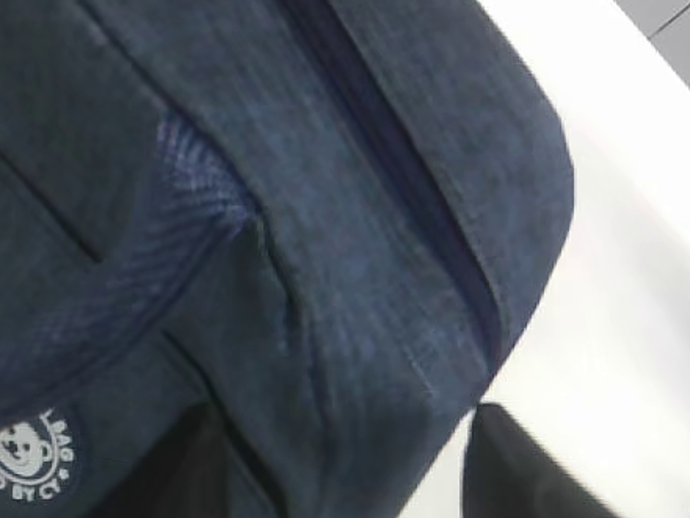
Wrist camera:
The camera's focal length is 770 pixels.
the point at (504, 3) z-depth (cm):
52
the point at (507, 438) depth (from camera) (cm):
11
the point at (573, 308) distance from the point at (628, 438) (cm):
7
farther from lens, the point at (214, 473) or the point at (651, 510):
point at (651, 510)
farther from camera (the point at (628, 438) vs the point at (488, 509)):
point at (628, 438)
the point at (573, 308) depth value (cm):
43
